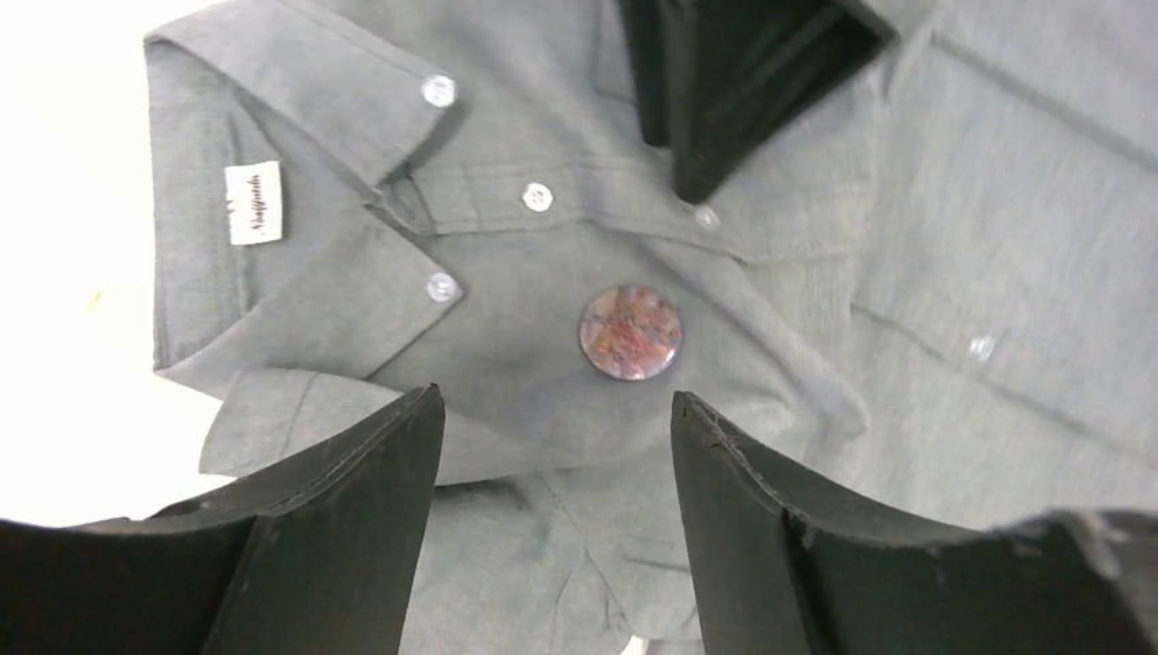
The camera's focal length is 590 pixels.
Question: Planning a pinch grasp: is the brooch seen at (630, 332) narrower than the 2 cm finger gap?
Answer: No.

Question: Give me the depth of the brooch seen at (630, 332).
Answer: ~0.245 m.

